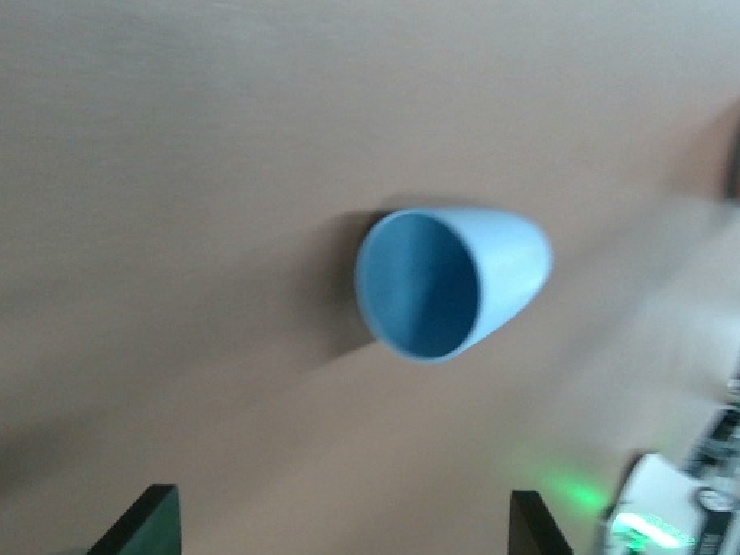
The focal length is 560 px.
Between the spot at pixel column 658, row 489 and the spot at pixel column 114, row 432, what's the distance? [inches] roughly 31.7 inches
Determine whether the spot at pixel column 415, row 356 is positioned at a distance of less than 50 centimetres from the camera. yes
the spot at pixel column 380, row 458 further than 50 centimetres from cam no
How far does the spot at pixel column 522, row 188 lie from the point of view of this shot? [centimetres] I'd estimate 39.3 centimetres.
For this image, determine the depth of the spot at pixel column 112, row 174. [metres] Around 0.199 metres.
